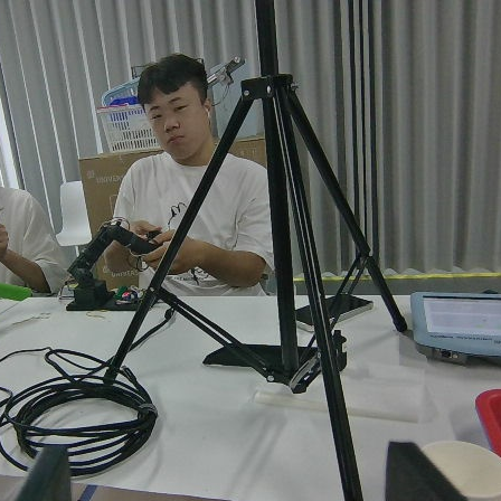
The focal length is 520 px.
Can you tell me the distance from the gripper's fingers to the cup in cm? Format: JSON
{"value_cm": 37}
